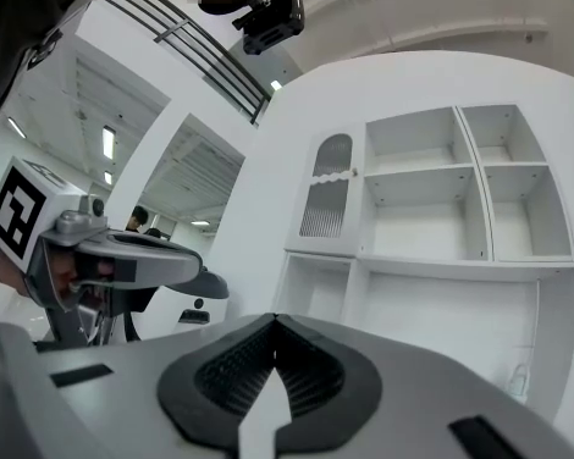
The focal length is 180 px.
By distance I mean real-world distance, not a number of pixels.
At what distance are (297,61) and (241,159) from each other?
2599 mm

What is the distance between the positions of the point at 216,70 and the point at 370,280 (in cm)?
282.3

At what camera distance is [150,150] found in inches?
47.82

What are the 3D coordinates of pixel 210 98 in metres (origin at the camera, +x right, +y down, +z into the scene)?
(-0.778, -1.353, 1.566)

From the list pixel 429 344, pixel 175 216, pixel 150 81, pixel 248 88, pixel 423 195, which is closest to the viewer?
pixel 429 344

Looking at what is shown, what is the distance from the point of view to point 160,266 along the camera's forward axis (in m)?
0.131

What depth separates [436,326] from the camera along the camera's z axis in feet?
1.696

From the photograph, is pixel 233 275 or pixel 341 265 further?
pixel 233 275

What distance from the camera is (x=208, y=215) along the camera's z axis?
4.664m

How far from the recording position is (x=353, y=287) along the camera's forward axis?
56.8cm

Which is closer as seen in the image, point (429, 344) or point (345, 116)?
point (429, 344)

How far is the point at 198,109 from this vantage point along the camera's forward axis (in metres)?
1.496

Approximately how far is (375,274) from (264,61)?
13.482ft

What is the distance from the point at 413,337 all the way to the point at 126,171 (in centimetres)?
195.1

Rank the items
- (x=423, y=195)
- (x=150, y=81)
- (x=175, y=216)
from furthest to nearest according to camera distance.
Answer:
1. (x=175, y=216)
2. (x=150, y=81)
3. (x=423, y=195)

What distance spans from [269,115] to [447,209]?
2.168 m

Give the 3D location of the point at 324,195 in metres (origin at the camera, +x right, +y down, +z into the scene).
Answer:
(0.154, -0.138, 0.744)

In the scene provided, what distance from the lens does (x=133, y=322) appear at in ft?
2.056

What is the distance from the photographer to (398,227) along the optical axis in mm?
744

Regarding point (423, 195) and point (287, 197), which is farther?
point (287, 197)

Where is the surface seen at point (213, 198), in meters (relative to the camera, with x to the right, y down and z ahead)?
(-1.566, -0.661, 3.705)

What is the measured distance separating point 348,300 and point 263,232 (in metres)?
0.847

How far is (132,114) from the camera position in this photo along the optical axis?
174.6cm
